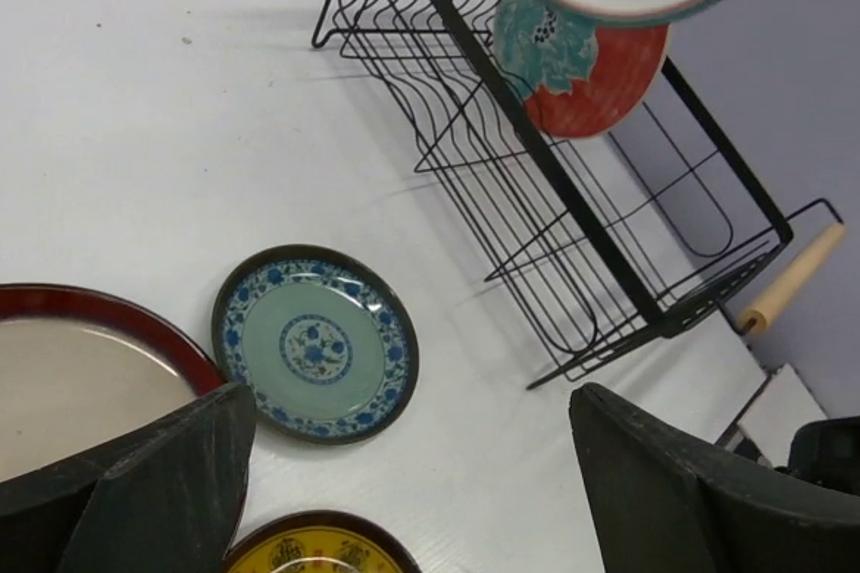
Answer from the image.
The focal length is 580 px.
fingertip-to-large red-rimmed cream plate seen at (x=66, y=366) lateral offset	left by 196 mm
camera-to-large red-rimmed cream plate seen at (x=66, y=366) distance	313 mm
